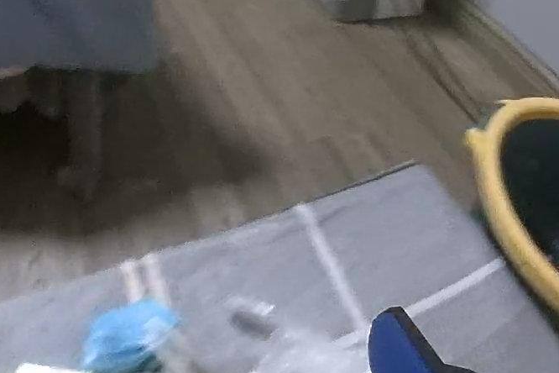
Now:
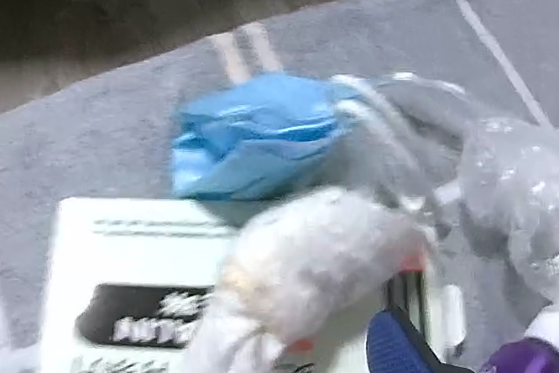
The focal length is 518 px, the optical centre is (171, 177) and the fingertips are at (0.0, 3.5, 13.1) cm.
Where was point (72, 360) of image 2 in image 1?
out of view
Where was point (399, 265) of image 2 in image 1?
out of view
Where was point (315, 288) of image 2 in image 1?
out of view
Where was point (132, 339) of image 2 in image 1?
out of view
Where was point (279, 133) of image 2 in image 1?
[132, 344]
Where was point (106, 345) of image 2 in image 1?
out of view
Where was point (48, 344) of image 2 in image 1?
out of view
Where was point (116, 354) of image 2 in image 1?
out of view
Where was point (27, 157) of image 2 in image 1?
[1, 336]
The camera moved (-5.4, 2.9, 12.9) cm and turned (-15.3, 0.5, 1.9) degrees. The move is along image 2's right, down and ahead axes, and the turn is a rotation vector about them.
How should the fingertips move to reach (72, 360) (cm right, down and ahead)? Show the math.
Match in image 1: out of view, so can't triangulate
Depth ≈ 14.4 cm
Right of the camera ≈ -2.9 cm
Down from the camera ≈ 5.4 cm
Offset = (right, down, depth) − fingertips = (-2.9, 5.4, 14.4) − (0.0, 3.5, 13.1) = (-2.9, 1.9, 1.3) cm
Between the fingers? no
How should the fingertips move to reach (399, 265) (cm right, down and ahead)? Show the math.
Match in image 1: out of view, so can't triangulate
Depth ≈ 14.3 cm
Right of the camera ≈ 6.9 cm
Down from the camera ≈ 2.6 cm
Offset = (right, down, depth) − fingertips = (6.9, 2.6, 14.3) − (0.0, 3.5, 13.1) = (6.9, -0.9, 1.2) cm
Between the fingers? no
